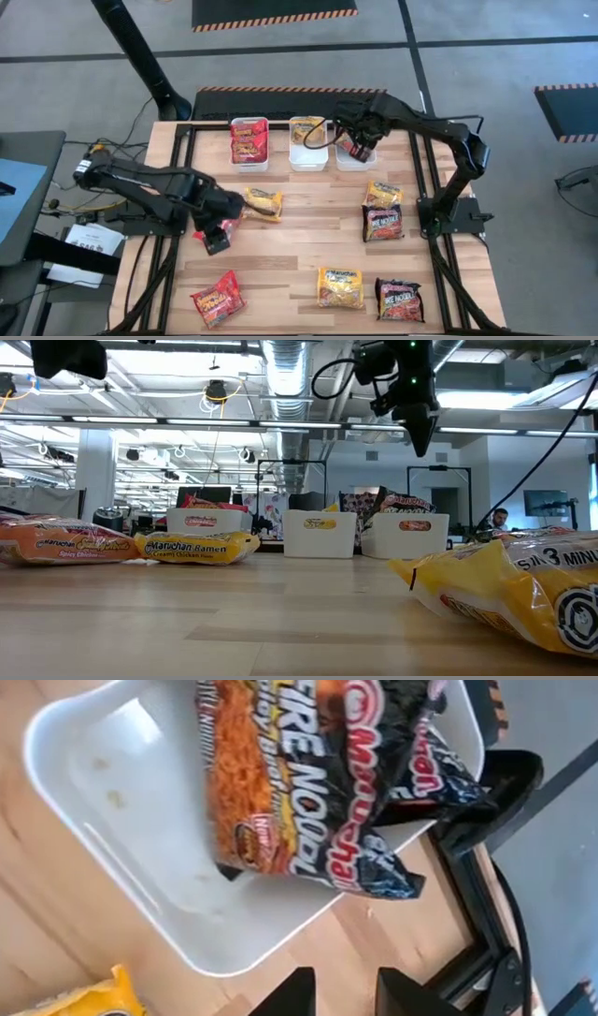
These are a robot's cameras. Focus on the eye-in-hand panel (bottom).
[request] Distance between end-effector fingertips and the black packet seen at (313, 769)? (in cm) Answer in JSON.
[reply] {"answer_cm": 11.7}
